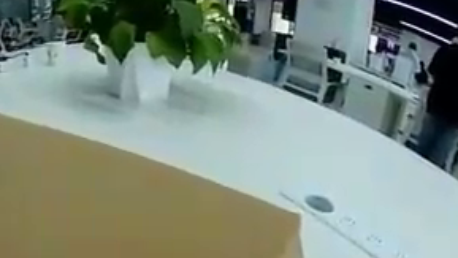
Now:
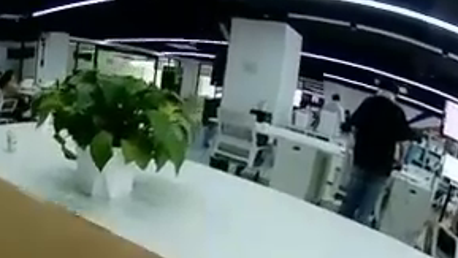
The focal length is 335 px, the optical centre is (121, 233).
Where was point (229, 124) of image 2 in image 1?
[298, 56]
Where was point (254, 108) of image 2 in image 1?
[326, 45]
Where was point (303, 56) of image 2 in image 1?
out of view
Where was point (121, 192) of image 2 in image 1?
[154, 96]
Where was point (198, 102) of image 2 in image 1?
[271, 37]
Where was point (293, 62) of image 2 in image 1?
[367, 3]
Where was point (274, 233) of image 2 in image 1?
[329, 150]
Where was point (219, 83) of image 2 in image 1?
[290, 17]
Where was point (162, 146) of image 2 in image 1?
[197, 43]
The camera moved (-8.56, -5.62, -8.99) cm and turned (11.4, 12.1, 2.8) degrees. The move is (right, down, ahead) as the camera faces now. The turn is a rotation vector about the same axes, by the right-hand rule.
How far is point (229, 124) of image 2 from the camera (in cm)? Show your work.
Match in image 1: (298, 56)
Lens distortion: too large to triangulate
Estimated depth: about 324.9 cm
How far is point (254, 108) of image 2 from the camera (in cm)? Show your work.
Match in image 1: (326, 45)
Lens distortion: too large to triangulate
Estimated depth: about 504.4 cm
